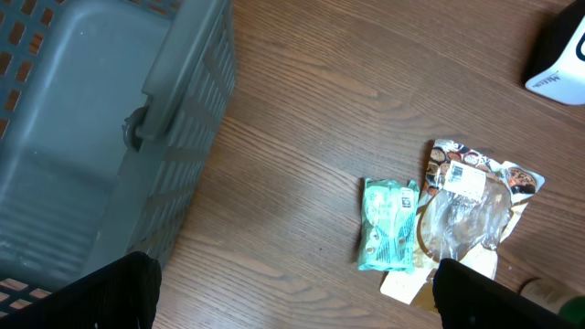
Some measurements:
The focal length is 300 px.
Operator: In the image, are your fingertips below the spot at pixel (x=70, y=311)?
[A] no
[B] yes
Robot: A
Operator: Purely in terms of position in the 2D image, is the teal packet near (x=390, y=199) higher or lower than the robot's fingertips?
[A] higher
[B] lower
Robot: A
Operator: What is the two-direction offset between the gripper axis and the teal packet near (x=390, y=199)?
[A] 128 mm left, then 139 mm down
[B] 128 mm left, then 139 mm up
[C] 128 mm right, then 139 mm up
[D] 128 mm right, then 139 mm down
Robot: D
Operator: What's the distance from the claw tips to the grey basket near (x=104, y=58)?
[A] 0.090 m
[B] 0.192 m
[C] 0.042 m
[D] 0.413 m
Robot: D
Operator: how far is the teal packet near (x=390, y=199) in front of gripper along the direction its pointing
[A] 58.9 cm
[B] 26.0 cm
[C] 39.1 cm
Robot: B
